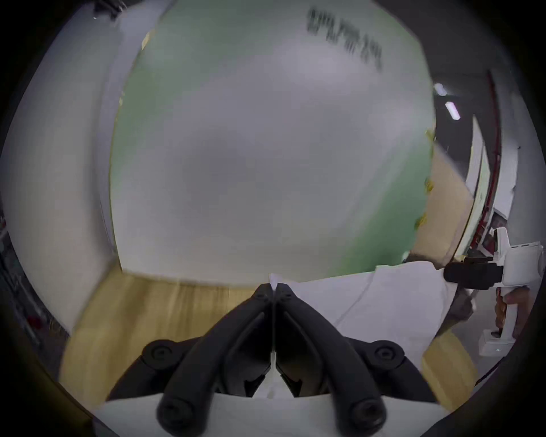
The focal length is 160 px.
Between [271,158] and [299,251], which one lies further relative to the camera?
[299,251]

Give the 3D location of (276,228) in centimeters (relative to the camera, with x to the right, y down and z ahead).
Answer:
(0.8, 2.3, 39.9)

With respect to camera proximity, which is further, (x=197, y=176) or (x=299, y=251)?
(x=299, y=251)

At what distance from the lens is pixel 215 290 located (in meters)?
0.398

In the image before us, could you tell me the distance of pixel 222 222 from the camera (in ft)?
1.188

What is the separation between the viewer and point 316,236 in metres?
0.436

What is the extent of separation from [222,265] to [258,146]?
11.91 inches

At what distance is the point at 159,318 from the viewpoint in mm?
265

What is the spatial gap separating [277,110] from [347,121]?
7.65 inches

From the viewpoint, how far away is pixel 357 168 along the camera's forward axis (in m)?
0.403

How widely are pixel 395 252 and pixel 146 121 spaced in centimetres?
95.5

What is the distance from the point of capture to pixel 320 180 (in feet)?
1.272

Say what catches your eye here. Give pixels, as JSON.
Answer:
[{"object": "white garment", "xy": [384, 302]}]

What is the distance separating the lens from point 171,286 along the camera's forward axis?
361mm

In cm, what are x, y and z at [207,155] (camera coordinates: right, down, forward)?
(-14.0, -13.4, 30.8)

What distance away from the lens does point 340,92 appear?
321mm

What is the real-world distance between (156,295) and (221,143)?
406 millimetres

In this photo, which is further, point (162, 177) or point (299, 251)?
point (299, 251)
